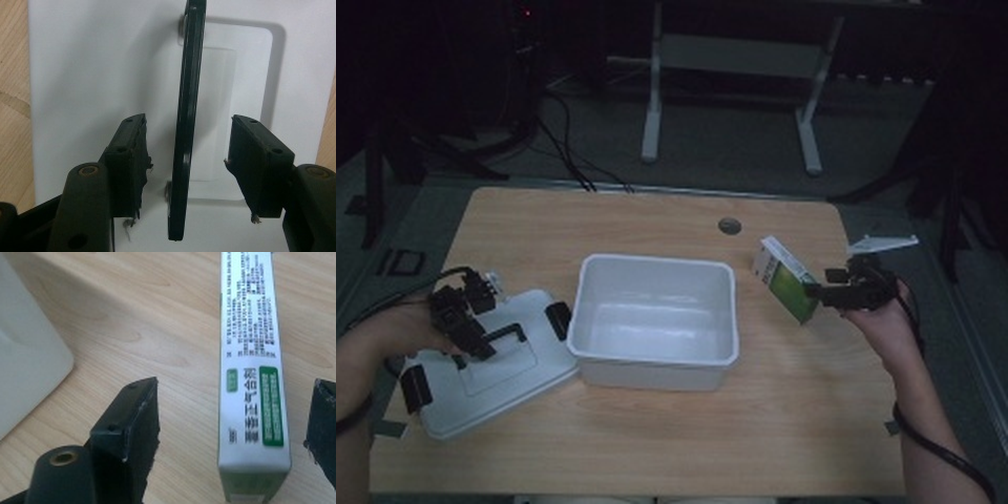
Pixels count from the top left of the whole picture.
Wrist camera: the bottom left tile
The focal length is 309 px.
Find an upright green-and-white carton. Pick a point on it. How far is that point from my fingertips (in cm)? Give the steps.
Where the fingertips would meet: pixel (227, 411), depth ≈ 11.2 cm
Upright green-and-white carton: pixel (251, 360), depth ≈ 13.6 cm
Ahead = object depth - fingertip depth = 13.6 - 11.2 = 2.4 cm
Right of the fingertips ≈ 1.2 cm
Down from the fingertips ≈ -2.1 cm
Distance = √(ahead² + right² + down²) = √(2.4² + 1.2² + (-2.1)²) = 3.4 cm
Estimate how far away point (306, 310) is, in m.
0.265
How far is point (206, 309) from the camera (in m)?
0.272
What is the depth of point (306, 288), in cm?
27.7
